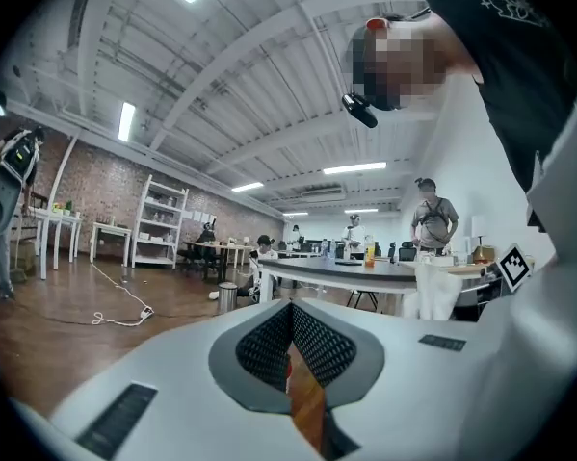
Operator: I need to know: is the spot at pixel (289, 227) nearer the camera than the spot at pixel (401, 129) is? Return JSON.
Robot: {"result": false}
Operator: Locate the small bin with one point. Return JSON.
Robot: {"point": [226, 295]}
